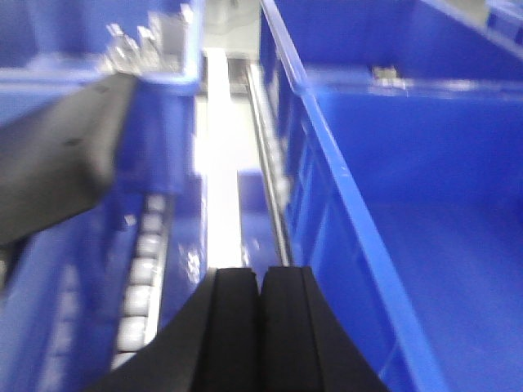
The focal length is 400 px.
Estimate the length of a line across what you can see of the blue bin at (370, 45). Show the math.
Real span: about 36.6 cm
Edge pixels: (265, 70), (469, 22)
Apparent span = sqrt((469 - 265)^2 + (70 - 22)^2) = 210 px
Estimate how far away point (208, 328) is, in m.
0.087
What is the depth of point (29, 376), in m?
0.228
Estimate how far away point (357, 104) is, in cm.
49.0
